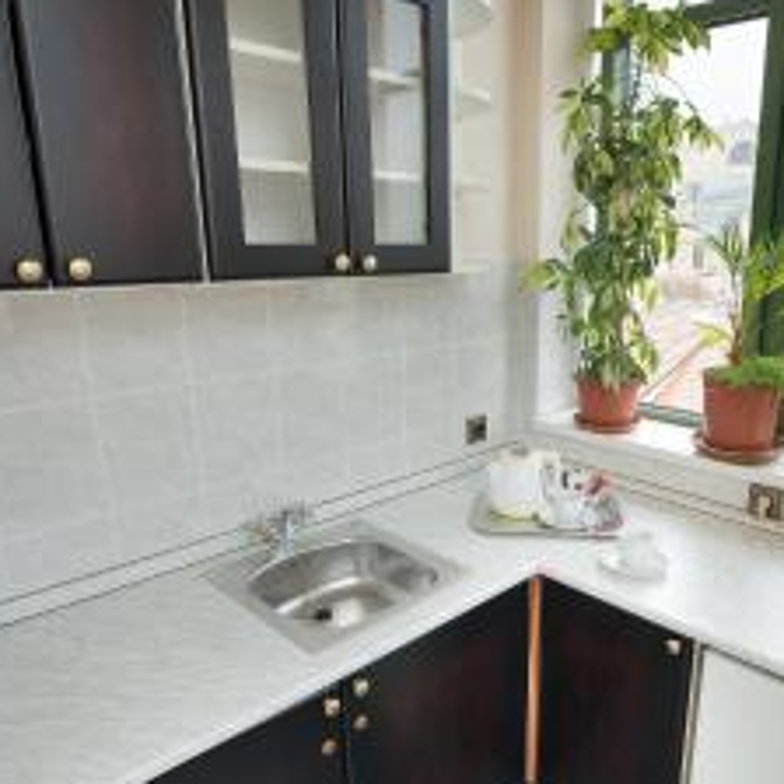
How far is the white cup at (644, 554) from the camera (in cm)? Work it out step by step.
Edges: (616, 557), (666, 557)
True span ~ 11.5 cm
Apparent span = 666 - 616 = 50 px
Focal length ~ 700 px
Depth = focal length * true span / apparent span = 700 * 11.5 / 50 = 161.0 cm
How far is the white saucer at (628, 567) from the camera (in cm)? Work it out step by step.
Edges: (597, 561), (667, 570)
True span ~ 16.2 cm
Apparent span = sqrt((667 - 597)**2 + (570 - 561)**2) = 71 px
Depth = focal length * true span / apparent span = 700 * 16.2 / 71 = 159.7 cm
